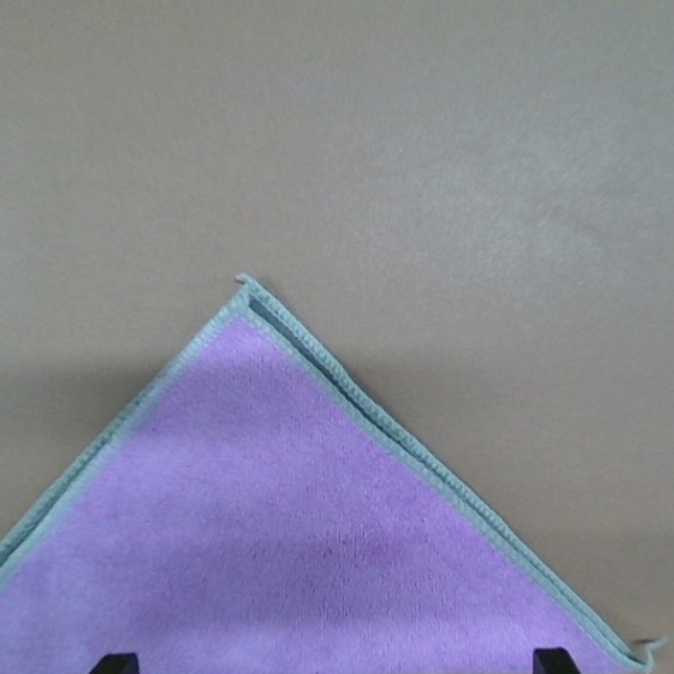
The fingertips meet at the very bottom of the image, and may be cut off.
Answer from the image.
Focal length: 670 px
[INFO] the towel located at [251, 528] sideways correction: Left by 1.7 in
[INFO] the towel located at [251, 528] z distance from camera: 11.0 in
